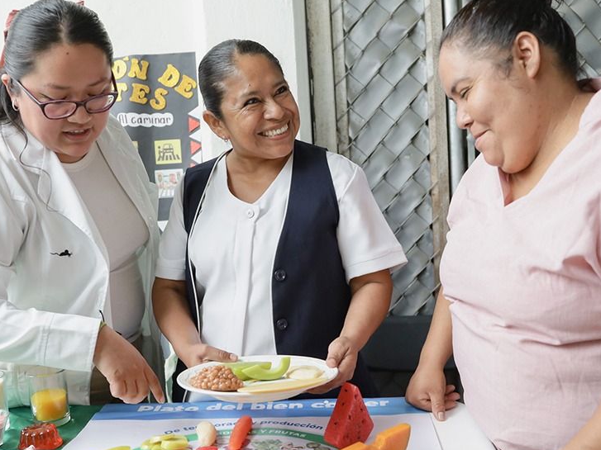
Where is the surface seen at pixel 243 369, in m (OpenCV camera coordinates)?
(-0.12, 0.31, 1.58)

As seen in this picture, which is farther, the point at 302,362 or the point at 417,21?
the point at 417,21

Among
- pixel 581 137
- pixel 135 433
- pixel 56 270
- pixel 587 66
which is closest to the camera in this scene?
pixel 581 137

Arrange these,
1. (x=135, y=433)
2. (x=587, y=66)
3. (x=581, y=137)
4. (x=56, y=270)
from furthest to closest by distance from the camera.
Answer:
1. (x=587, y=66)
2. (x=56, y=270)
3. (x=135, y=433)
4. (x=581, y=137)

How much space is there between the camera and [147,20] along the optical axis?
3246 mm

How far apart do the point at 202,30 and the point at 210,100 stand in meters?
1.09

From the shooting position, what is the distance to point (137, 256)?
2.11 m

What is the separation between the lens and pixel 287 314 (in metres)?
1.99

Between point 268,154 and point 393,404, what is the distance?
2.43 feet

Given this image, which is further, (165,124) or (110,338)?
(165,124)

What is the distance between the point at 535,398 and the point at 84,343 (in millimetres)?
931

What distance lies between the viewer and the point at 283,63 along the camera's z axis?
2945mm

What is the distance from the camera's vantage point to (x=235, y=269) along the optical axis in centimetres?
200

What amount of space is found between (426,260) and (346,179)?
1.14 meters

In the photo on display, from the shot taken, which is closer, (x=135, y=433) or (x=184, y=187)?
(x=135, y=433)

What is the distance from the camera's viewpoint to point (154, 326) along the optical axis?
2.20 m

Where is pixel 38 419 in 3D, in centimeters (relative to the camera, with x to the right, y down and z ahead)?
(-58, 43, 162)

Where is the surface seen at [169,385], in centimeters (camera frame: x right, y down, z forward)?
(-42, 51, 233)

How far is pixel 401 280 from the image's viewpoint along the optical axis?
3.08 meters

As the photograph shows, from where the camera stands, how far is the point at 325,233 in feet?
6.61

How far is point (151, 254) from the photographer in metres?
2.19

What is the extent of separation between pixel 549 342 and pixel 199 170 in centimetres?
119

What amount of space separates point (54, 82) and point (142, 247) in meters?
0.57
